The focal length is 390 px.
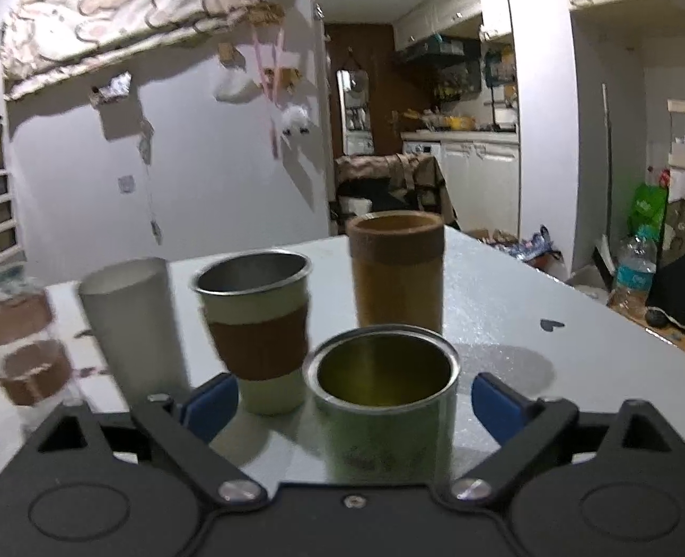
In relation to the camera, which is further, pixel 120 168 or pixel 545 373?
pixel 120 168

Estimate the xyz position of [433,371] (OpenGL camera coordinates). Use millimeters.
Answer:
(47, -48, -196)

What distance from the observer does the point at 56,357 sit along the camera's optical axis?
0.257 meters

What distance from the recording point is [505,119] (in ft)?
6.237

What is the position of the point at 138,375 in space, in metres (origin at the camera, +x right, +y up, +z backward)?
(-0.149, -0.070, -0.254)

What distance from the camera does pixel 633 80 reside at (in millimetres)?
1298

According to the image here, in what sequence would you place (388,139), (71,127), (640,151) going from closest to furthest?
(71,127), (640,151), (388,139)

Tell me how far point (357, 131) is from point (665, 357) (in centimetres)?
319.4

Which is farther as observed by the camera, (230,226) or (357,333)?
(230,226)

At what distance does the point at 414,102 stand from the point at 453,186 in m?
1.209

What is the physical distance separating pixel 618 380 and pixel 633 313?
4.362 ft

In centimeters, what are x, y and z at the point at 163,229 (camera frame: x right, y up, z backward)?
(-59.0, 16.0, -119.4)

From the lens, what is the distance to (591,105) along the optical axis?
1300 millimetres

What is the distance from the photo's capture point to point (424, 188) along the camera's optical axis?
1.415m

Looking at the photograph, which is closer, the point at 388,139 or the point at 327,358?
the point at 327,358

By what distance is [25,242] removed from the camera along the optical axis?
1065mm

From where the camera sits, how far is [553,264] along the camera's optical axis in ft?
5.390

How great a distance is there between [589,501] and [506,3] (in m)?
2.194

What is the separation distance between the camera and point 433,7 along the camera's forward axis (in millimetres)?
2289

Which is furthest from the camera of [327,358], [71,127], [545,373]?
[71,127]

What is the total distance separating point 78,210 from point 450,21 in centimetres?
242.7

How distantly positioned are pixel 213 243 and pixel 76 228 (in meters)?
0.502

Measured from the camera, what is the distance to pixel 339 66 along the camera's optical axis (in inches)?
119.67
